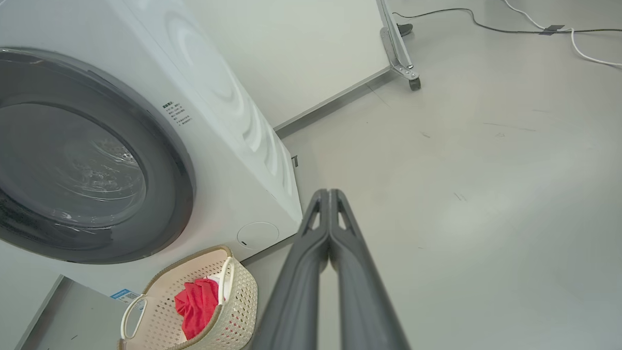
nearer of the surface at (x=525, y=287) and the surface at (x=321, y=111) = surface at (x=525, y=287)
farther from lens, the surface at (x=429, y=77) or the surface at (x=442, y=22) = surface at (x=442, y=22)
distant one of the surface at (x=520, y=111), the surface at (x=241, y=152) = surface at (x=520, y=111)
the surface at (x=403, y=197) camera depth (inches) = 25.4
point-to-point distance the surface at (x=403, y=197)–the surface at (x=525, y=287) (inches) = 12.4
